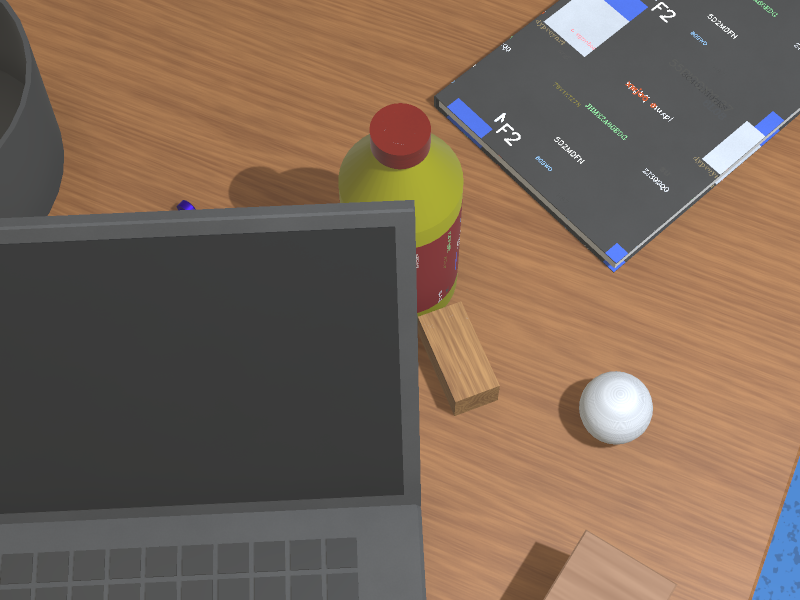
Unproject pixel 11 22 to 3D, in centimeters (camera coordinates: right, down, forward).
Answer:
(-22.2, -15.8, 82.6)

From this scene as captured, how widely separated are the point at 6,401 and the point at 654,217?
0.383 metres

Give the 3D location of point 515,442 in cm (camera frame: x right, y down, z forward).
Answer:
(6.4, 7.9, 80.3)

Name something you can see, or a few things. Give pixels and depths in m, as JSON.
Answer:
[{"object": "ball", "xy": [616, 407], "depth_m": 0.771}]

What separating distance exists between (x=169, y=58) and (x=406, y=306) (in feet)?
1.058

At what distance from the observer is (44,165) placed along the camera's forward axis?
33.06 inches

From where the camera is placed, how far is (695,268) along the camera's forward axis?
84.9 cm

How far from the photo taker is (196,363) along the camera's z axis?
2.281 ft

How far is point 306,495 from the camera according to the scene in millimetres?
766

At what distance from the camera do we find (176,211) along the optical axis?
64.0 centimetres

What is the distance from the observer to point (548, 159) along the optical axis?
0.868m

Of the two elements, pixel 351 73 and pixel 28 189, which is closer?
pixel 28 189

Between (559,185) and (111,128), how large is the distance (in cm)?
27.8

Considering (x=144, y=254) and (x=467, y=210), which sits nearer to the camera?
(x=144, y=254)

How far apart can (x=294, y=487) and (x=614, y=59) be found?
34.0 cm

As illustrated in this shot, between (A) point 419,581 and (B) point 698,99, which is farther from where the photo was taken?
(B) point 698,99

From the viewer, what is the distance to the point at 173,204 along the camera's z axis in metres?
0.870

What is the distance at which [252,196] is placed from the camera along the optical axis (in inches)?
34.33
